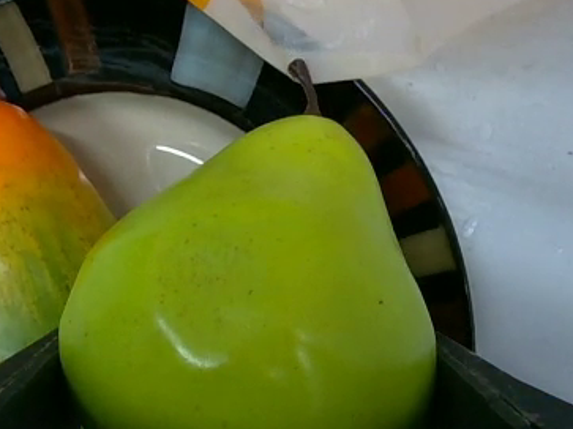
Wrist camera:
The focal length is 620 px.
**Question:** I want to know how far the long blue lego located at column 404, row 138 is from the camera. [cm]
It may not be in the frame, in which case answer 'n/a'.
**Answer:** n/a

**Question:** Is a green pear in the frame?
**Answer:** Yes

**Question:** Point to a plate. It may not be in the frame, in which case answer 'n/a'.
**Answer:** column 78, row 26

